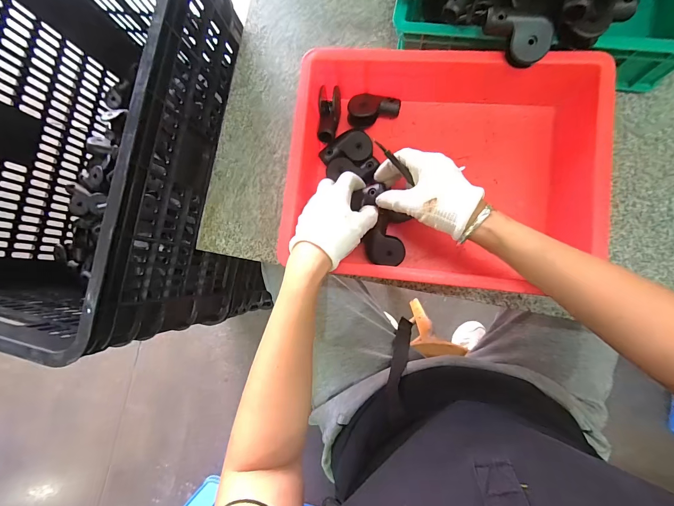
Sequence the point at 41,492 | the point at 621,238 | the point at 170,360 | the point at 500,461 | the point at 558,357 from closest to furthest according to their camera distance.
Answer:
the point at 500,461 → the point at 621,238 → the point at 558,357 → the point at 170,360 → the point at 41,492

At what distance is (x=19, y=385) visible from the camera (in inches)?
49.22

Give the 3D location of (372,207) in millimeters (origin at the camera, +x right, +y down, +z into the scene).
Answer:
(42, -53, 374)

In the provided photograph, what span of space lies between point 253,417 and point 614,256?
1.513ft

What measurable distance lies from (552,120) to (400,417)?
42.7 cm

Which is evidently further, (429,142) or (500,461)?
(429,142)

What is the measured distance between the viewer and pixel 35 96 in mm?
531

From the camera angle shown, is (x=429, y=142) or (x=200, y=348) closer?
(x=429, y=142)

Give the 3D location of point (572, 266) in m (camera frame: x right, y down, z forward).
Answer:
(0.202, 0.012, 0.274)

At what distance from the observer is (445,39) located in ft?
1.261

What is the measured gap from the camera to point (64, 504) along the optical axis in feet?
4.608

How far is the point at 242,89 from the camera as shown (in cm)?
48.3

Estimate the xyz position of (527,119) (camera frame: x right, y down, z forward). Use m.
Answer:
(0.252, -0.177, 0.421)

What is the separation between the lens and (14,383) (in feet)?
4.083

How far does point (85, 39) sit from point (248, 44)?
0.348m

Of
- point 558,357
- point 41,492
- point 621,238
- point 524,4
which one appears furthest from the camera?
point 41,492

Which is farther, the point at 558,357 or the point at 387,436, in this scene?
the point at 558,357

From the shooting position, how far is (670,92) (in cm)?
40.3

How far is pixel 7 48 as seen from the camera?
1.581 feet

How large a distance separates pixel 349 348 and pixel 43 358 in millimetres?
370

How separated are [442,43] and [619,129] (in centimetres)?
25.4

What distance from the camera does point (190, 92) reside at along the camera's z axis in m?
0.426

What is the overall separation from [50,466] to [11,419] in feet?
0.866
